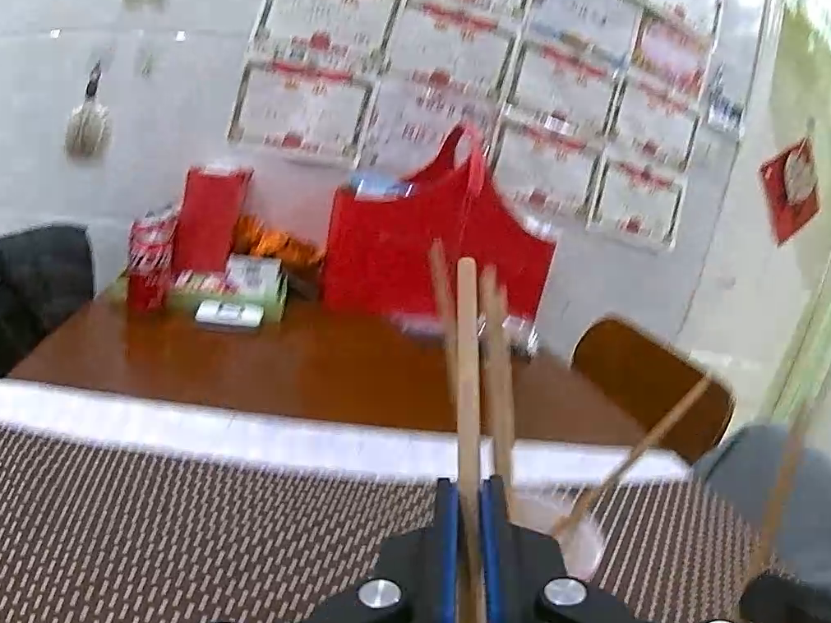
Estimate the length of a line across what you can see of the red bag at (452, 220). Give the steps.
Real span: about 33.4 cm
Endpoints: (331, 216), (520, 223)
Span in pixels = sqrt((520 - 331)^2 + (223 - 216)^2) = 189 px
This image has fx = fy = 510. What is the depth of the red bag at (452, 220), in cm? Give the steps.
Distance = focal length * real span / span in pixels = 510 * 33.4 / 189 = 90.1 cm
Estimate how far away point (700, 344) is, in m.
1.585
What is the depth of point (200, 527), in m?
0.321
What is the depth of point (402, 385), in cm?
65.1
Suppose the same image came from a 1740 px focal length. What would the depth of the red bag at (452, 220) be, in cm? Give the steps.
Distance = focal length * real span / span in pixels = 1740 * 33.4 / 189 = 307.5 cm
